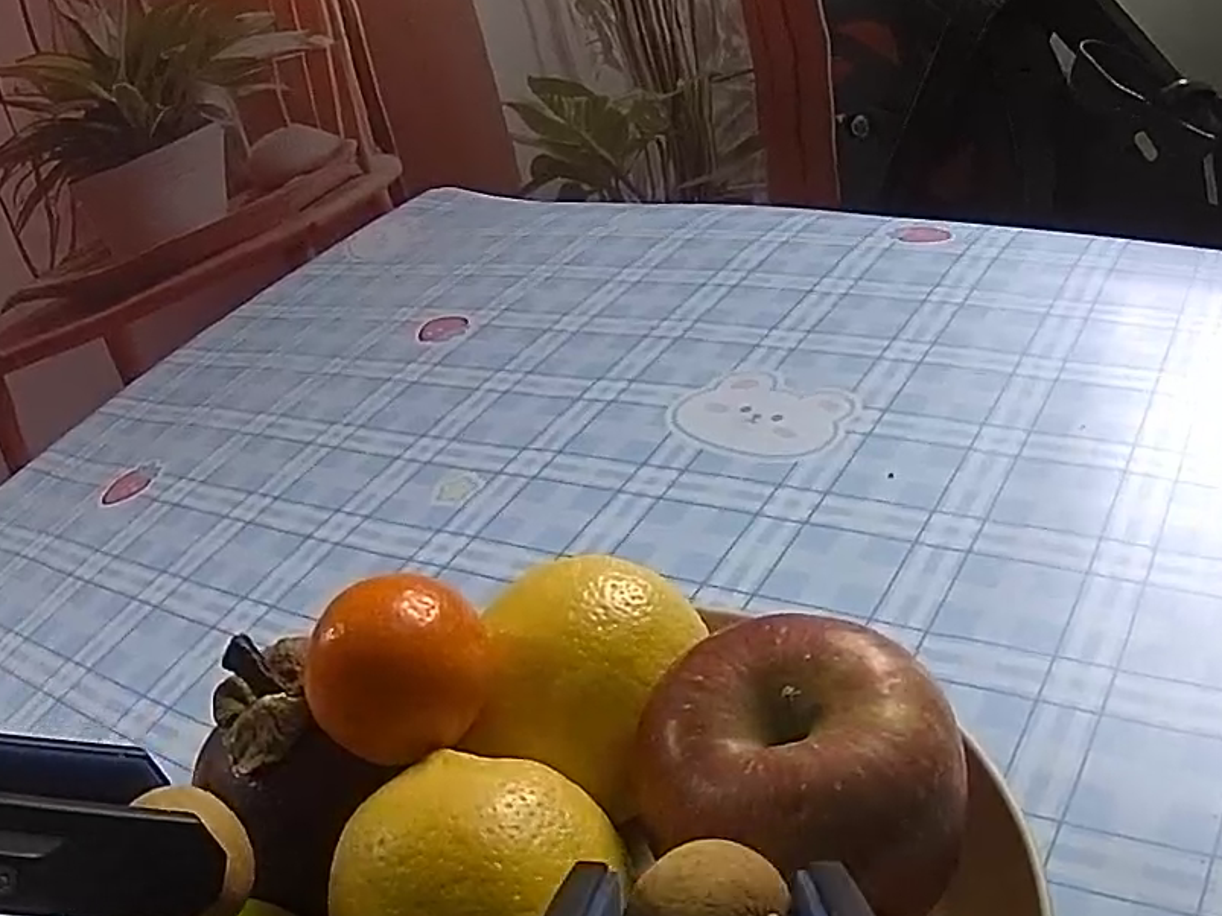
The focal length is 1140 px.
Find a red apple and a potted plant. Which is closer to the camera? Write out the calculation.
Red apple: pixel (802, 743), depth: about 19.2 cm
Potted plant: pixel (117, 117), depth: about 78.4 cm
Compare the depths: 19.2 < 78.4
Closer: red apple
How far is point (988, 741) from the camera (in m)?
0.259
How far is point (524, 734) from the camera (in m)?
0.225
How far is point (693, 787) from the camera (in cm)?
19.3
